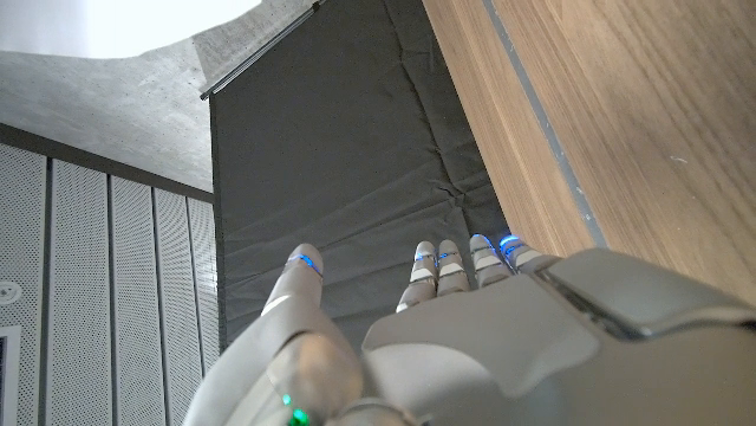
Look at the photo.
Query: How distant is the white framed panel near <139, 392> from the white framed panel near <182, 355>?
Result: approx. 21.1cm
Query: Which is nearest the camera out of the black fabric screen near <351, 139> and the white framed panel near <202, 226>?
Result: the black fabric screen
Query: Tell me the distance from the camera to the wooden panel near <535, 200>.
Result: approx. 32.9cm
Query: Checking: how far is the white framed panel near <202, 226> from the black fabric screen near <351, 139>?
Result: approx. 140.9cm
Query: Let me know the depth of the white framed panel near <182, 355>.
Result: approx. 133.6cm
